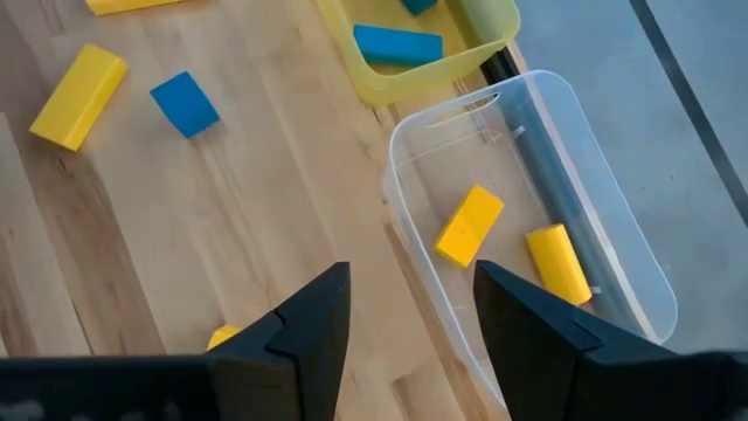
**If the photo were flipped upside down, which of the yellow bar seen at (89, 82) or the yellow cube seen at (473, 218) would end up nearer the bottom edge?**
the yellow bar

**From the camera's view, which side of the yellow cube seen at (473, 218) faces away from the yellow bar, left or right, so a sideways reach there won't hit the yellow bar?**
right

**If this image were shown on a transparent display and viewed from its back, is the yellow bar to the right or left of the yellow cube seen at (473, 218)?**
right

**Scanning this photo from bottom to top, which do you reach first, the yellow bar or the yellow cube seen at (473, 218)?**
the yellow cube

